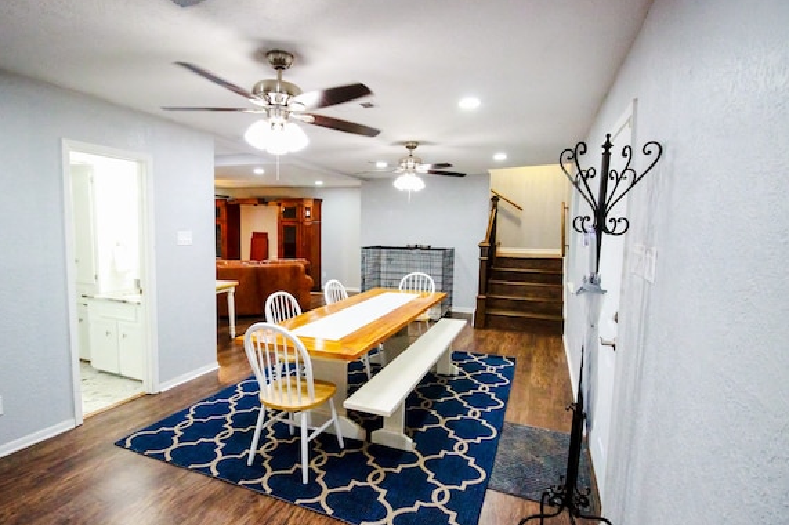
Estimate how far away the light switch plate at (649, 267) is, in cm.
149.5
